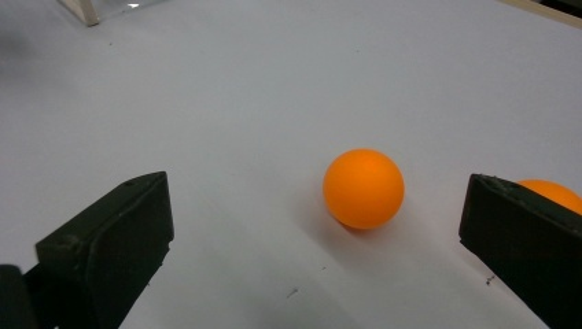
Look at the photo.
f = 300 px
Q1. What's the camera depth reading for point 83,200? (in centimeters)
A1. 16.3cm

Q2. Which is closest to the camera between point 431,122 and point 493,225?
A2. point 493,225

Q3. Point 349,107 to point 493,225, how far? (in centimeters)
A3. 15.0cm

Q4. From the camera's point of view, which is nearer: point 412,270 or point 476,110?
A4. point 412,270

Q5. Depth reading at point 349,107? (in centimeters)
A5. 21.7cm

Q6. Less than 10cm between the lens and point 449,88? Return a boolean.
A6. false

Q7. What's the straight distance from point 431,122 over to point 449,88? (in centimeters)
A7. 4.6cm

